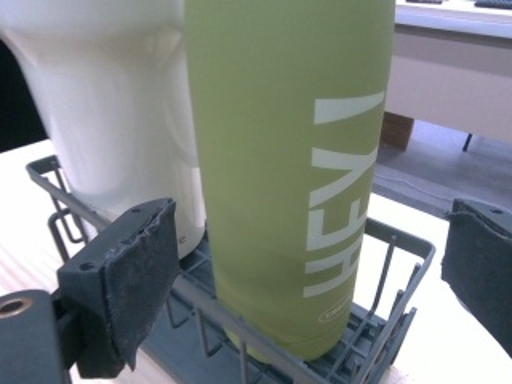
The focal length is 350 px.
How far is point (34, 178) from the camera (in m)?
0.211
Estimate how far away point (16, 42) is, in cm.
14.0
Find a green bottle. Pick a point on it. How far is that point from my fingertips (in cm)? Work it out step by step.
Where the fingertips would meet: pixel (306, 218), depth ≈ 11.2 cm
Green bottle: pixel (290, 56), depth ≈ 9.1 cm
Ahead = object depth - fingertip depth = 9.1 - 11.2 = -2.1 cm
Right of the fingertips ≈ -0.6 cm
Down from the fingertips ≈ -4.4 cm
Straight-line distance = √(ahead² + right² + down²) = √((-2.1)² + (-0.6)² + (-4.4)²) = 4.9 cm
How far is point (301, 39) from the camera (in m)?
0.088
